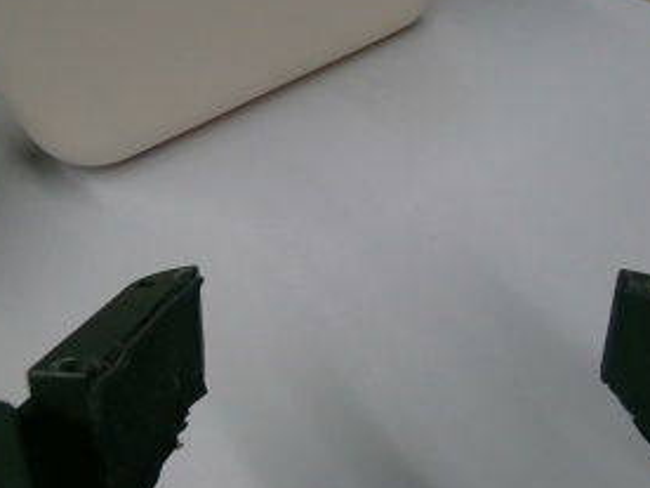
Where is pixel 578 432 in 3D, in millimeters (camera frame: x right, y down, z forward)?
(81, 61, 158)

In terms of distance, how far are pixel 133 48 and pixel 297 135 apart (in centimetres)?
8.5

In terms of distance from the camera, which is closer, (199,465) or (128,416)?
(128,416)

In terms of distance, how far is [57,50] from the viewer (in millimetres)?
210

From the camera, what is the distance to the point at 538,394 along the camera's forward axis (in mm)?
168

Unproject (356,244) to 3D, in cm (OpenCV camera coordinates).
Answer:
(1.4, 0.0, 21.7)

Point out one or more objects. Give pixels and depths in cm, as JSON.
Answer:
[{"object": "bin", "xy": [170, 53], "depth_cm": 23.4}]

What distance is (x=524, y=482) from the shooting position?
151 millimetres

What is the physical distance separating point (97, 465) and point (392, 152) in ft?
0.689

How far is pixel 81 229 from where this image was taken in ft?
0.784

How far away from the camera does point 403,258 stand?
0.210 m

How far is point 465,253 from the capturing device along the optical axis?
0.683 ft

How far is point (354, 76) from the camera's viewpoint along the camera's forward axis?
0.297 metres

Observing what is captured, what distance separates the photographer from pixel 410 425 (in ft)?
0.545

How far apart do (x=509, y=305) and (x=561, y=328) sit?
0.020 meters

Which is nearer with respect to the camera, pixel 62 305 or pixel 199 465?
pixel 199 465

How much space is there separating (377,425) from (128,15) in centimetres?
18.8

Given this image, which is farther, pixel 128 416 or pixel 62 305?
pixel 62 305
